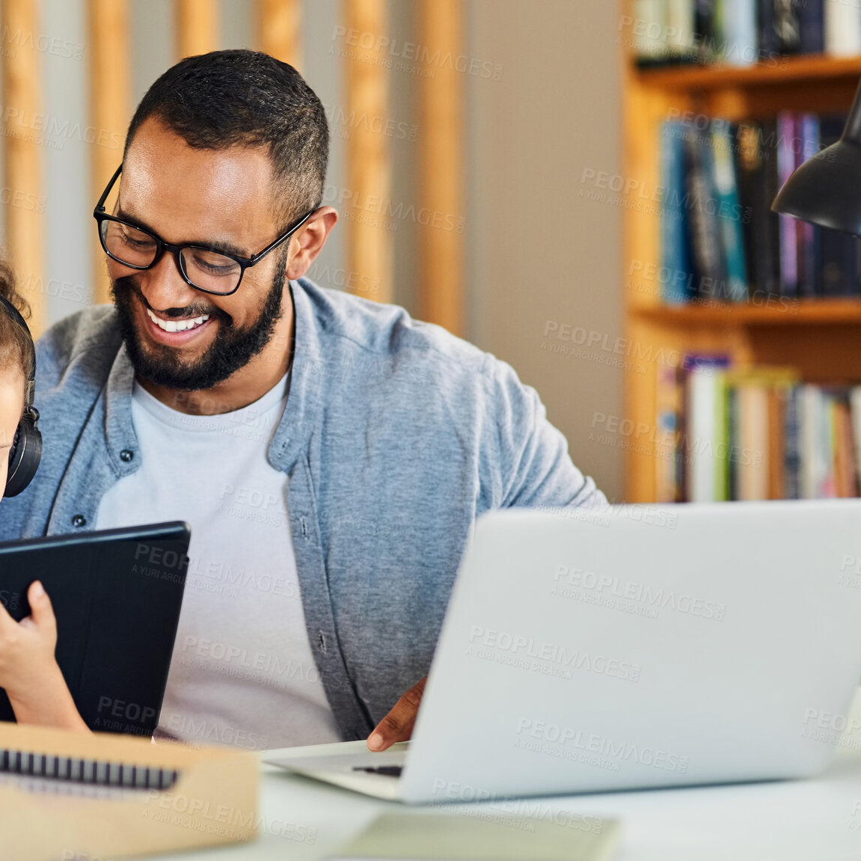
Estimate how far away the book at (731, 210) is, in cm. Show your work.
Edges: (718, 119), (738, 300)
True size ≈ 33.6 cm
Apparent size = sqrt((738 - 718)^2 + (300 - 119)^2) = 182 px
Focal length ≈ 1260 px
Depth = focal length * true size / apparent size = 1260 * 33.6 / 182 = 232.6 cm
